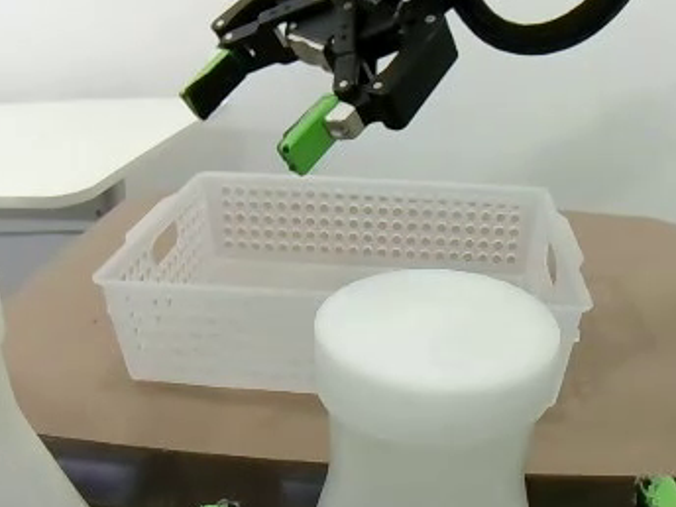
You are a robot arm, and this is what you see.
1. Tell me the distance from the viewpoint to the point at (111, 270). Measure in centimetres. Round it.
43
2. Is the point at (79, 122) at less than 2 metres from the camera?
Yes.
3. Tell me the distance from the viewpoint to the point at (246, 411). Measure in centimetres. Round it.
41
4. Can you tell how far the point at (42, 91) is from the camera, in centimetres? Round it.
149
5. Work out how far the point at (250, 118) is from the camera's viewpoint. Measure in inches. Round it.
55
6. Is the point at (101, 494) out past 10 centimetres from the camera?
Yes.
